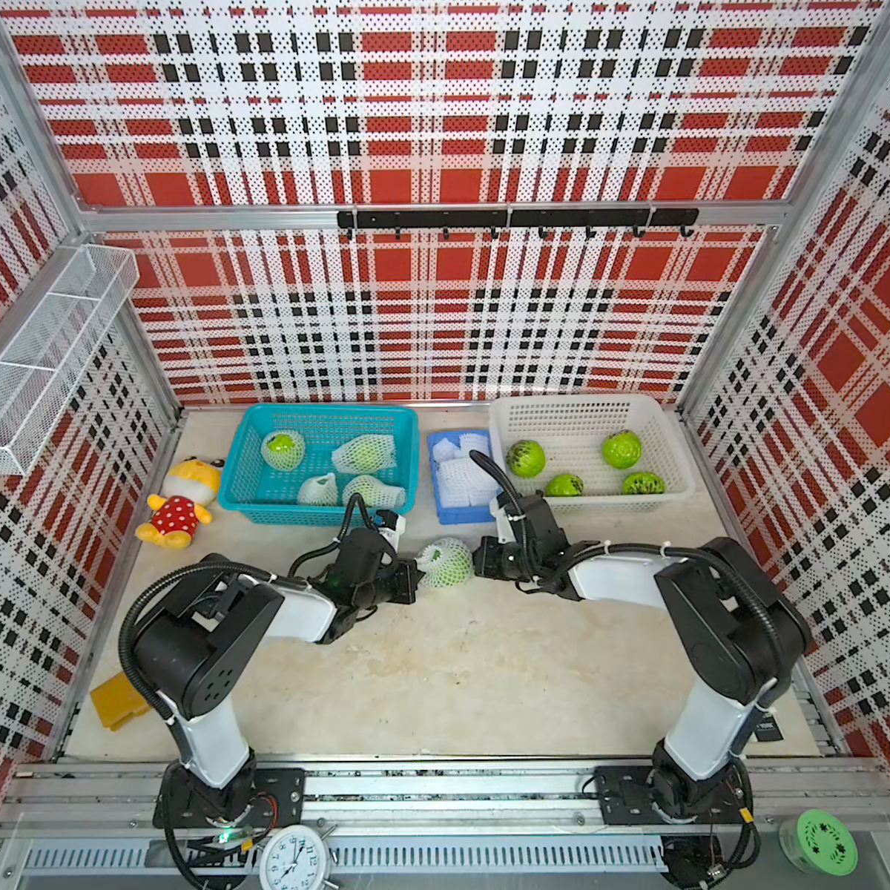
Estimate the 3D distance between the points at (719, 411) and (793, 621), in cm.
77.9
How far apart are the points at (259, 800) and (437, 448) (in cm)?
66.8
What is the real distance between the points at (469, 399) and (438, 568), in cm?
50.8
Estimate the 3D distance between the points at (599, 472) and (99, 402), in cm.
97.5
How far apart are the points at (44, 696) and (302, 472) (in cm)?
55.6
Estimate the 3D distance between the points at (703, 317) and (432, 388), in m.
0.578
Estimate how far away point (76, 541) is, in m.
0.930
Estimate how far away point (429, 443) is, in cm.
110.9
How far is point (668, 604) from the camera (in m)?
0.522
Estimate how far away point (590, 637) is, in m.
0.900
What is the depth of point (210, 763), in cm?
59.7
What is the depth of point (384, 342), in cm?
116.1
